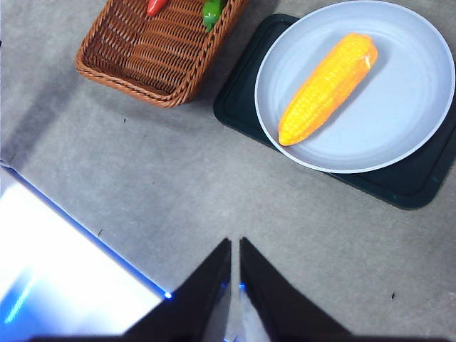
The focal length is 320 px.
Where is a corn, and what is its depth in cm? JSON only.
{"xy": [325, 88], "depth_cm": 32.7}
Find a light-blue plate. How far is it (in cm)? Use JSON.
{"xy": [421, 121], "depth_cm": 32.2}
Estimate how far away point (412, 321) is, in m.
0.29
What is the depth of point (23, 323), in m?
0.42
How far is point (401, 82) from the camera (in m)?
0.34
